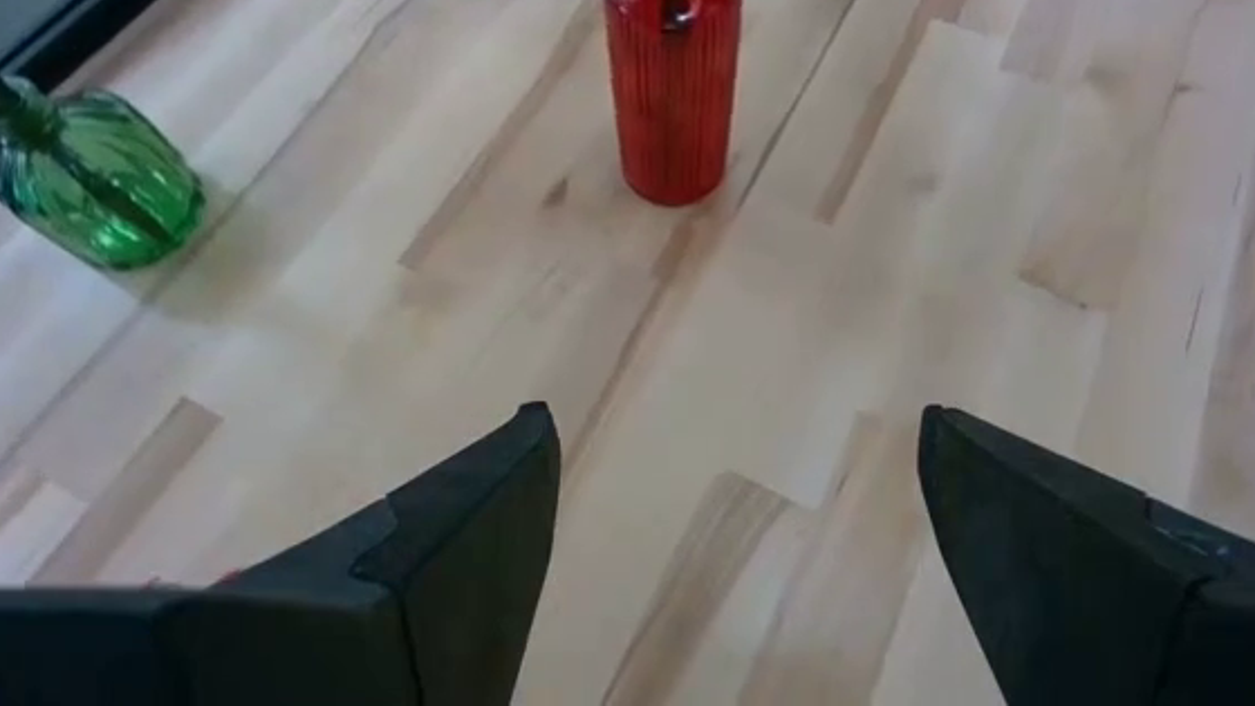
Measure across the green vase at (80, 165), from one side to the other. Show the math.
True size ≈ 6.5 cm
Opposite edges: (29, 224), (132, 108)
Apparent size = √((132 - 29)² + (224 - 108)²) = 155 px
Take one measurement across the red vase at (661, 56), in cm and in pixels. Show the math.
True size ≈ 4.9 cm
Opposite edges: (610, 56), (736, 56)
Apparent size = 736 - 610 = 126 px
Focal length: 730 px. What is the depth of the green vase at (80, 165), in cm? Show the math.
Distance = focal length · true size / apparent size = 730 · 6.5 / 155 = 30.6 cm
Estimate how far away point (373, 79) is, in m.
0.391
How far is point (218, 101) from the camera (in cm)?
38.5
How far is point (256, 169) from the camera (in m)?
0.367
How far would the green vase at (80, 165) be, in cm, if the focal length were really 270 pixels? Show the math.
Distance = focal length · true size / apparent size = 270 · 6.5 / 155 = 11.3 cm
